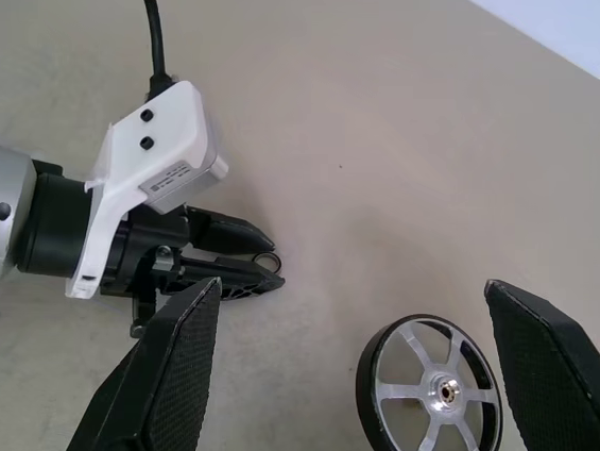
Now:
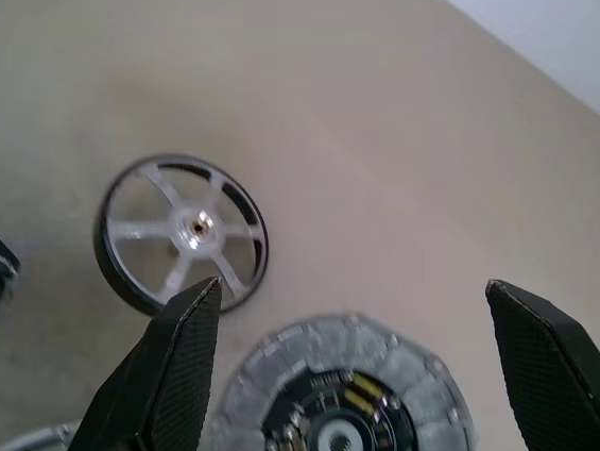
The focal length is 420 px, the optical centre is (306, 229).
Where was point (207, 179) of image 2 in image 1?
[449, 338]
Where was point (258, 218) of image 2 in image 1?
[492, 380]
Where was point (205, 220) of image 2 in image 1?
[454, 387]
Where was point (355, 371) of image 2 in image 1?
out of view
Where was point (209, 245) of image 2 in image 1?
[455, 411]
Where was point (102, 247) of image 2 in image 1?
[369, 406]
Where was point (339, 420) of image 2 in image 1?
out of view
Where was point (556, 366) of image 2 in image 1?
on the gripper
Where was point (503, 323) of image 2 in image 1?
on the gripper
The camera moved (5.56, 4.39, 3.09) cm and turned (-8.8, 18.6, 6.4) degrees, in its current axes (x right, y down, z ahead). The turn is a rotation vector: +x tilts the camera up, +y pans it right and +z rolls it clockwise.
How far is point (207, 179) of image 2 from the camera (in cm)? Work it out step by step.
Same point in image 1: (449, 338)
Lens distortion: small
With the camera's turn undone = (449, 338) rotated by (8.8, -18.6, -6.4) degrees = (313, 259)
Shift in x = 313 − 207 = 106 px
Pixels from centre = 313 − 306 = 7 px
Depth = (focal length × move right − pixels from centre × move ahead) ÷ shift = (420 × 5.56 − 7 × 3.09) ÷ 106 = (2335.2 − 21.63) ÷ 106 = 2313.57 ÷ 106 = 21.8 cm
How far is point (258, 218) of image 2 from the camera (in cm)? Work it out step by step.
Same point in image 1: (492, 380)
Lens distortion: small
With the camera's turn undone = (492, 380) rotated by (8.8, -18.6, -6.4) degrees = (351, 289)
Shift in x = 351 − 258 = 93 px
Pixels from centre = 351 − 306 = 45 px
Depth = (focal length × move right − pixels from centre × move ahead) ÷ shift = (420 × 5.56 − 45 × 3.09) ÷ 93 = (2335.2 − 139.05) ÷ 93 = 2196.15 ÷ 93 = 23.6 cm
